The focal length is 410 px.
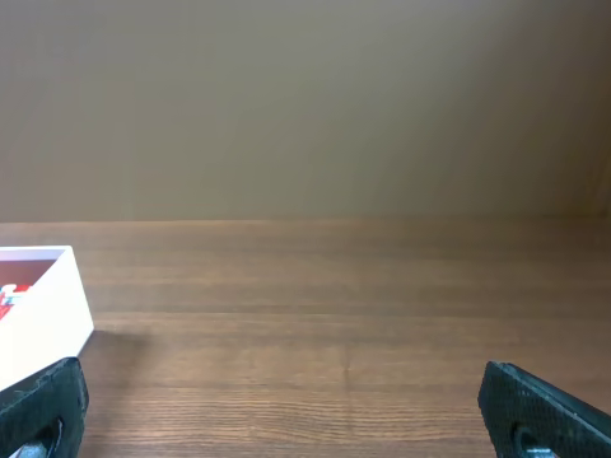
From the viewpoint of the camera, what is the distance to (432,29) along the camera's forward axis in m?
0.532

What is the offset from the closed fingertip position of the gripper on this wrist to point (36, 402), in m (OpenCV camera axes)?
(-0.047, -0.002, -0.021)

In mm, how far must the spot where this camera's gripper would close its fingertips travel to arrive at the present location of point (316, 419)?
238

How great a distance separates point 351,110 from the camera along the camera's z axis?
571 millimetres

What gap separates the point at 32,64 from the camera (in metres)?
0.521

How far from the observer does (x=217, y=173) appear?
60.0 centimetres

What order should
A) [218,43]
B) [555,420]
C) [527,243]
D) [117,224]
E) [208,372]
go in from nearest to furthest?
[555,420]
[208,372]
[218,43]
[527,243]
[117,224]

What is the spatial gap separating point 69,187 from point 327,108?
1.292ft

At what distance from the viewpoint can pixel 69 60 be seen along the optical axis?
521mm

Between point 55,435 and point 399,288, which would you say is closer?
point 55,435

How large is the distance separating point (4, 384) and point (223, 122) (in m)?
0.406

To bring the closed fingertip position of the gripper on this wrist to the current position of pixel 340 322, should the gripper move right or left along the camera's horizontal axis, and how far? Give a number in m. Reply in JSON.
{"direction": "right", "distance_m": 0.037}

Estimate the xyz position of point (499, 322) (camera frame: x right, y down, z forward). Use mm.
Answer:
(193, 93, 416)

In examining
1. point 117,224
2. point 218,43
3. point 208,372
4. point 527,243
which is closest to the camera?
point 208,372

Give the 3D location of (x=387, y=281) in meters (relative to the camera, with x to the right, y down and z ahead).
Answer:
(0.095, 0.061, 0.481)

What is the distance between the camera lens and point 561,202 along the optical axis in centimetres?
65.7

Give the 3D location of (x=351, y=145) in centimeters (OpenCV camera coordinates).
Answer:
(6.6, -12.0, 59.4)

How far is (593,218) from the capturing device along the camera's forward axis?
657mm

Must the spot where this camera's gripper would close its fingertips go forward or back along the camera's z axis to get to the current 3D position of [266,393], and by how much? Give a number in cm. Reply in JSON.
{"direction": "forward", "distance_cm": 23.4}

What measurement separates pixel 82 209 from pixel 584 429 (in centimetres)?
67.0

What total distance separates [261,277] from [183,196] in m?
0.213

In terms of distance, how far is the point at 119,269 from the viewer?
1.629 ft

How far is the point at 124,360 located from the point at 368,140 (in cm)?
41.9

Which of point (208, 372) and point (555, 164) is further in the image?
point (555, 164)

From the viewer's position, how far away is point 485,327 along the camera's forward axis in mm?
407

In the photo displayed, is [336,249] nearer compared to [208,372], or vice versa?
[208,372]

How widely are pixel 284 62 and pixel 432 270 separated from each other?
325mm
